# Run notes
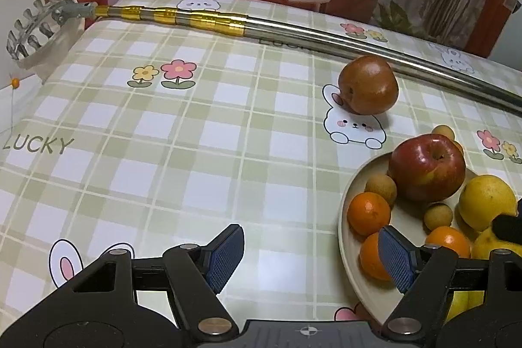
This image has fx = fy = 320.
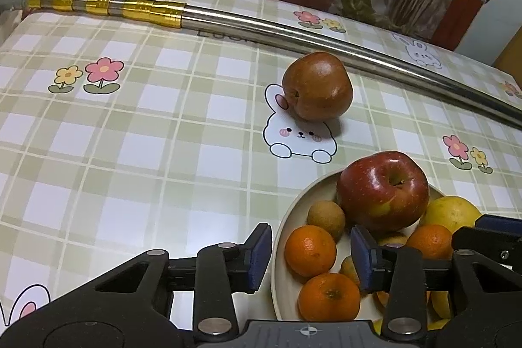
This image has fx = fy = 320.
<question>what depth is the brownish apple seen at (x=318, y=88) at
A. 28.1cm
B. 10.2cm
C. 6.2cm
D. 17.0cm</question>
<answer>A.</answer>
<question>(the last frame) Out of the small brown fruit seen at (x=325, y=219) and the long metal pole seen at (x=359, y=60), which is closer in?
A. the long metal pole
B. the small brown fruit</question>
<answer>B.</answer>
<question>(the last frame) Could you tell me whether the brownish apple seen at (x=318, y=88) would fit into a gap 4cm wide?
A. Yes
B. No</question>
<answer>B.</answer>
